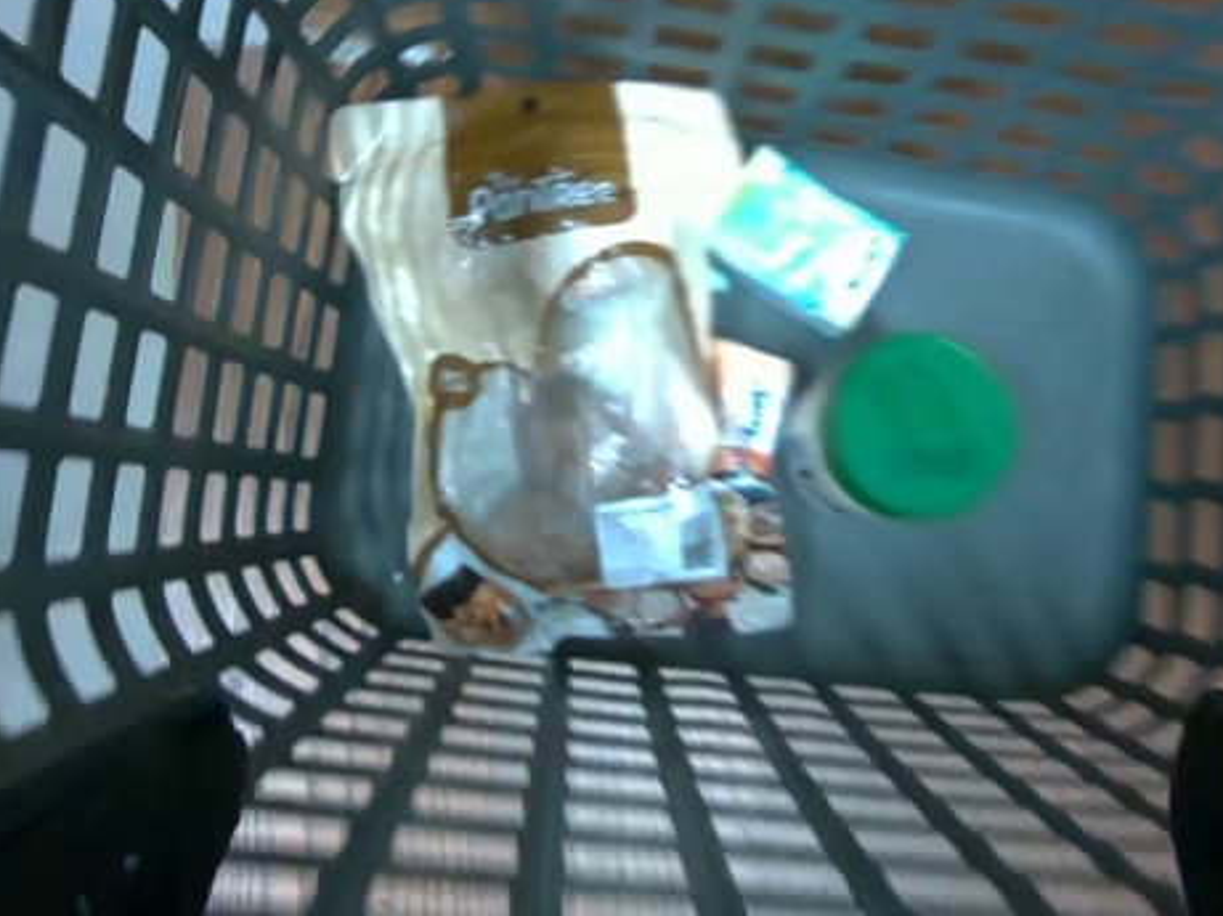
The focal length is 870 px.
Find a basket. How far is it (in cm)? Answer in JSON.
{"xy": [46, 359], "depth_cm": 18.8}
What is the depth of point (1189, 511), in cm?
35.5
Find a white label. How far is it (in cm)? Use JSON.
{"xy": [661, 534], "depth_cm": 33.6}
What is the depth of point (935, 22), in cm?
28.9
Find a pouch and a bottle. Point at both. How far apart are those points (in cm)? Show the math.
Pouch: at (566, 359), depth ≈ 32.7 cm
Bottle: at (924, 426), depth ≈ 30.2 cm
Gap in the image plane ≈ 13.1 cm
Depth gap = 32.7 - 30.2 = 2.5 cm
Total distance = √(gap in the image plane² + depth gap²) = √(13.1² + 2.5²) = 13.3 cm
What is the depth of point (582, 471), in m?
0.33
